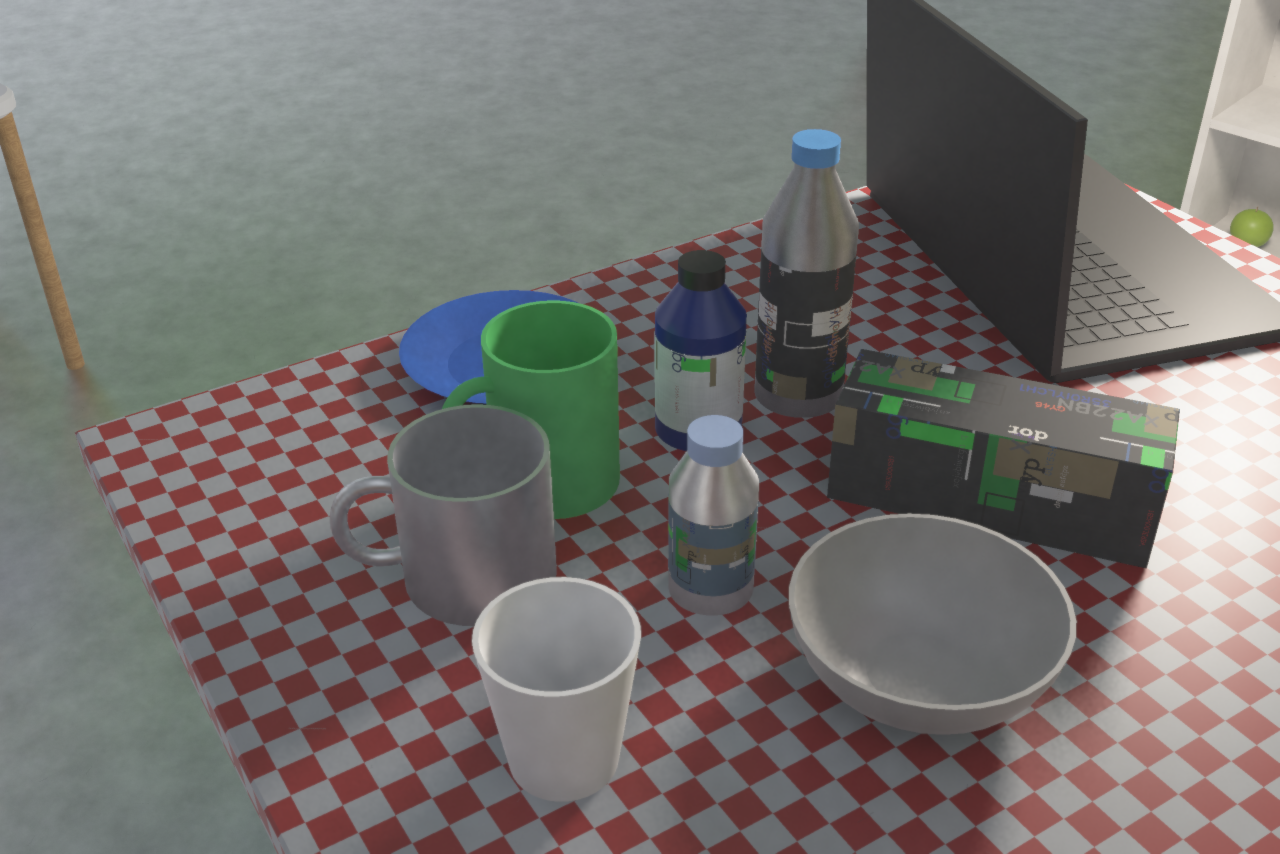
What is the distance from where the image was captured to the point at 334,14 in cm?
357.1

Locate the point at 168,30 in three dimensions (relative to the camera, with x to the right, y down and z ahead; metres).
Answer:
(-1.185, -0.997, 3.485)

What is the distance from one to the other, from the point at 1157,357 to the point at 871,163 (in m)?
0.319

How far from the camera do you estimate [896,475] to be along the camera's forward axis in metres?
0.850

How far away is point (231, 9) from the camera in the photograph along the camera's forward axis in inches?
142.03

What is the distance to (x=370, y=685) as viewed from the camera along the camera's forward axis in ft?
2.469

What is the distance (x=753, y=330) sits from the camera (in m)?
1.044

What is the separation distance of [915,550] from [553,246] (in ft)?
6.026

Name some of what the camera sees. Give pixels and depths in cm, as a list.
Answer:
- bottle [698, 349]: 87.3 cm

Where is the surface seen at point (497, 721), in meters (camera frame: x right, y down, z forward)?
(-0.069, 0.142, 0.669)

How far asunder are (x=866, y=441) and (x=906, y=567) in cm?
9.1

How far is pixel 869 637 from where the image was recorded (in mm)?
772

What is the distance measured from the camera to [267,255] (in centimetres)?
253.3

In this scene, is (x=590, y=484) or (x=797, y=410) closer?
(x=590, y=484)

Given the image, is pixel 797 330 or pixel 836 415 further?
pixel 797 330

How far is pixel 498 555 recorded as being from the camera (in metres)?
0.762

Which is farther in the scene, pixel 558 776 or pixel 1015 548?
pixel 1015 548

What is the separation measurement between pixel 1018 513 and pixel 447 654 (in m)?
0.349
